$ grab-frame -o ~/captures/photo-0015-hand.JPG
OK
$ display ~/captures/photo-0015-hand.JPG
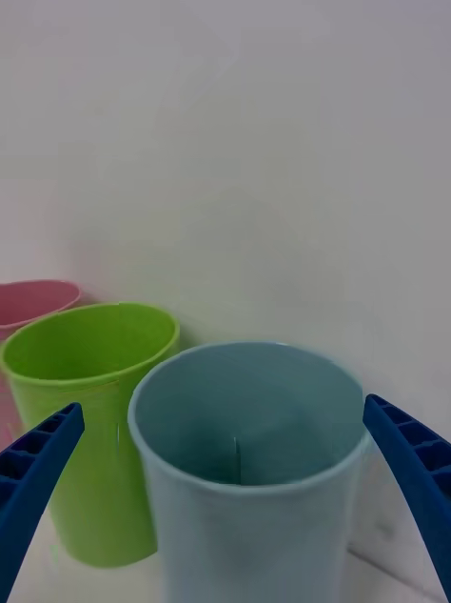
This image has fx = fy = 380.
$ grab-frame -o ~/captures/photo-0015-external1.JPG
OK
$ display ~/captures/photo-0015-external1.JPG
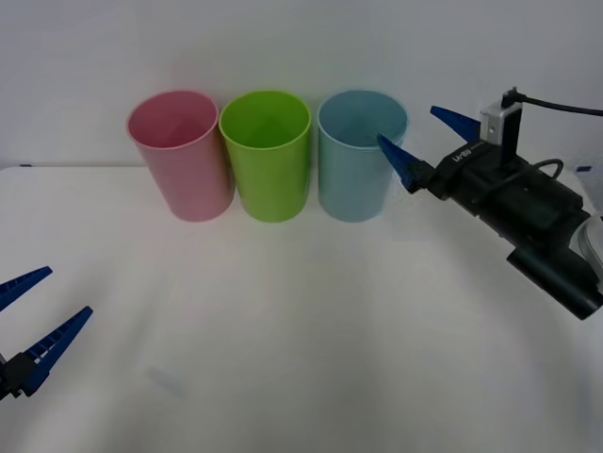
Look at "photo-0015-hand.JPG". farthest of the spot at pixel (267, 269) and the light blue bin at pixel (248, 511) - The spot at pixel (267, 269)
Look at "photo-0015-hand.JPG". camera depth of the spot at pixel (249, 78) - 29 centimeters
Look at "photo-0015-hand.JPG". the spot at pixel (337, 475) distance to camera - 20 centimeters
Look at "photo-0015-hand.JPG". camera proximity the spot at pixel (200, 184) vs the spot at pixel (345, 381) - The spot at pixel (345, 381)
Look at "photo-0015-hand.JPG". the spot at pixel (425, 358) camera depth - 28 centimeters
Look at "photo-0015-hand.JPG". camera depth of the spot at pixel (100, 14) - 35 centimeters
